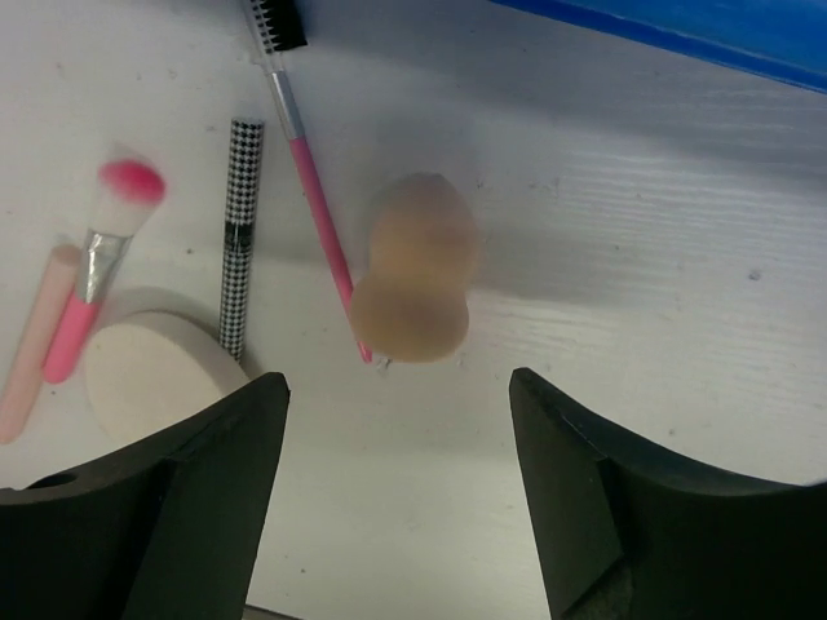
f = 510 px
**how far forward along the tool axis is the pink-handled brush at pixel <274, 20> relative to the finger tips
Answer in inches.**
Estimated 3.2 inches.

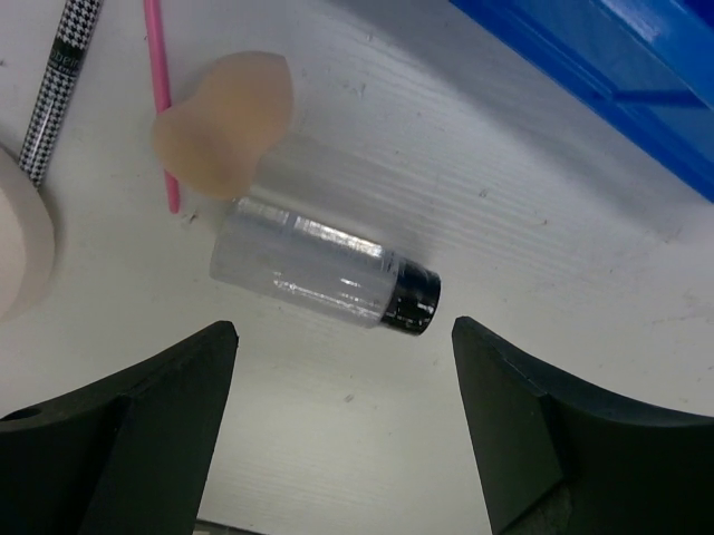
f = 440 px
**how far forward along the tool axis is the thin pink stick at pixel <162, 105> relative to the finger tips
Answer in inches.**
Estimated 3.1 inches.

